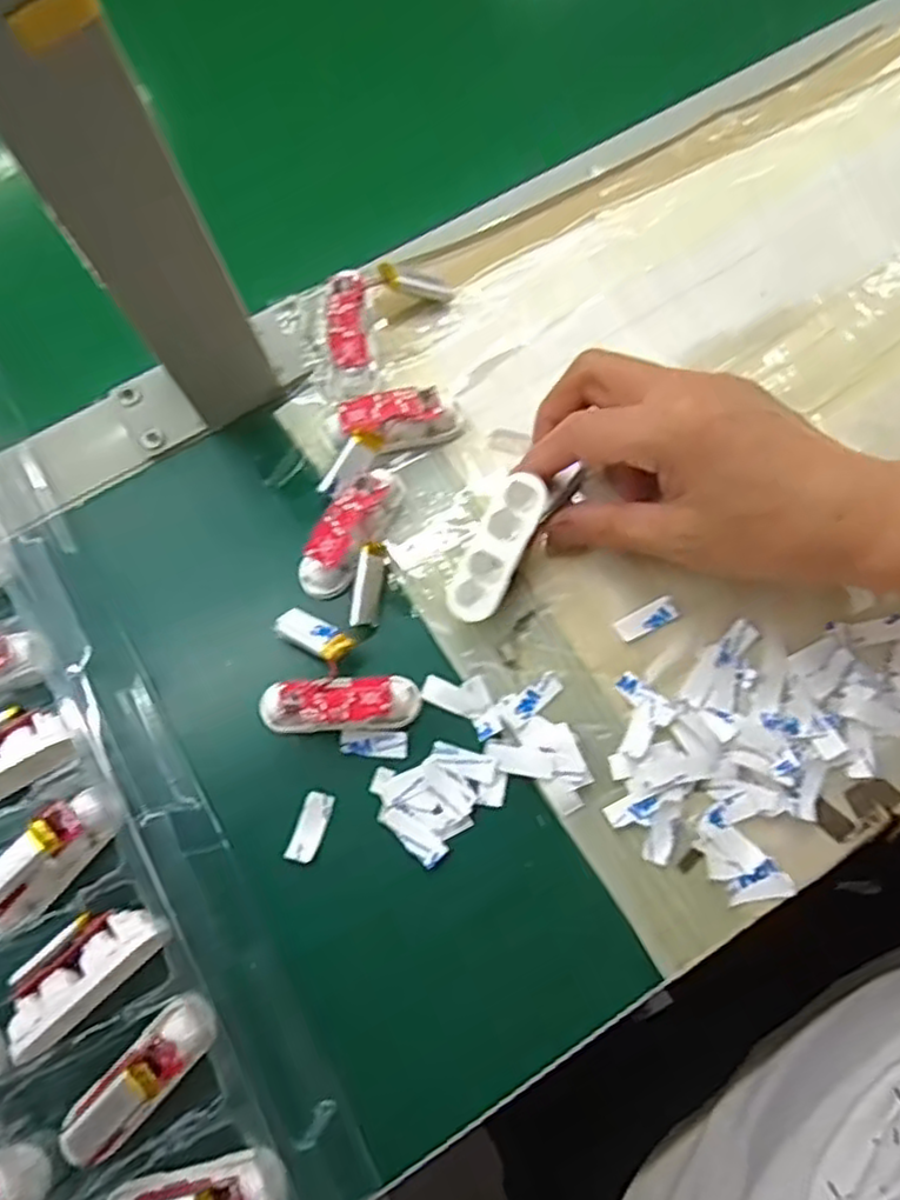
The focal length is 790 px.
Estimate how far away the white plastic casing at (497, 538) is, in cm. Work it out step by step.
Opposite edges: (532, 474), (461, 621)
Real size ≈ 6.7 cm
Apparent size = sqrt((532 - 461)^2 + (621 - 474)^2) = 163 px
Depth = focal length * real size / apparent size = 790 * 6.7 / 163 = 32.5 cm
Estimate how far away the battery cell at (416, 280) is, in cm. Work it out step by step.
Opposite edges: (377, 272), (455, 296)
Real size ≈ 3.8 cm
Apparent size = sqrt((455 - 377)^2 + (296 - 272)^2) = 82 px
Depth = focal length * real size / apparent size = 790 * 3.8 / 82 = 36.6 cm
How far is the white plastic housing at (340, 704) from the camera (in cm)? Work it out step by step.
Opposite edges: (258, 710), (422, 701)
Real size ≈ 6.7 cm
Apparent size = sqrt((422 - 258)^2 + (710 - 701)^2) = 164 px
Depth = focal length * real size / apparent size = 790 * 6.7 / 164 = 32.3 cm
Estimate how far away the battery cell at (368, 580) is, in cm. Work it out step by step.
Opposite edges: (376, 543), (360, 628)
Real size ≈ 3.6 cm
Apparent size = sqrt((376 - 360)^2 + (628 - 543)^2) = 86 px
Depth = focal length * real size / apparent size = 790 * 3.6 / 86 = 33.1 cm
